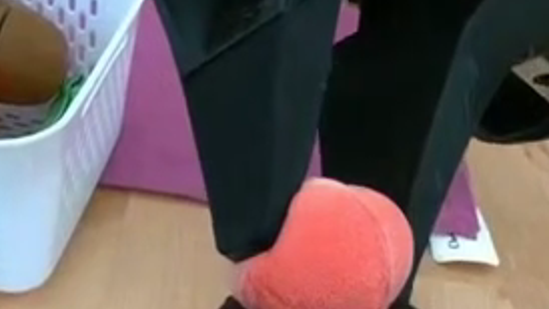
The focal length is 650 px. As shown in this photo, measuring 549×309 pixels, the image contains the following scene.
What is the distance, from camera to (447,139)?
4.98 inches

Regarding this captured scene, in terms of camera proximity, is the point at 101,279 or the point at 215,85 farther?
the point at 101,279

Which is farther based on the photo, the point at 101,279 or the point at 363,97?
the point at 101,279

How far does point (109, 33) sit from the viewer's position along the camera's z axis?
1.051 ft

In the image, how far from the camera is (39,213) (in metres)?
0.223

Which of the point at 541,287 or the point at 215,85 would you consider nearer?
the point at 215,85

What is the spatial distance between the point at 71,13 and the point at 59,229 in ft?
0.404

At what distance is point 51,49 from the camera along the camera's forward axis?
296mm

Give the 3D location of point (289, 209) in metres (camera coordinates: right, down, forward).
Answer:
(0.002, 0.008, 0.095)

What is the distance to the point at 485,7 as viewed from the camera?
131 millimetres

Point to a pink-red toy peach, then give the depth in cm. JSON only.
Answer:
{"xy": [329, 265], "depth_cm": 8.9}

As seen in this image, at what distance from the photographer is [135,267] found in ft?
0.913

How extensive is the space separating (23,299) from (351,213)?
0.660ft

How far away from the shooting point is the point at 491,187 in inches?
14.91

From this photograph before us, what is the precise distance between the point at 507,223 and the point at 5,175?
0.859 ft

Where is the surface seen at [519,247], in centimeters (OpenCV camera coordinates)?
(12.7, 4.9, 34.1)

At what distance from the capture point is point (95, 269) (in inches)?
10.73
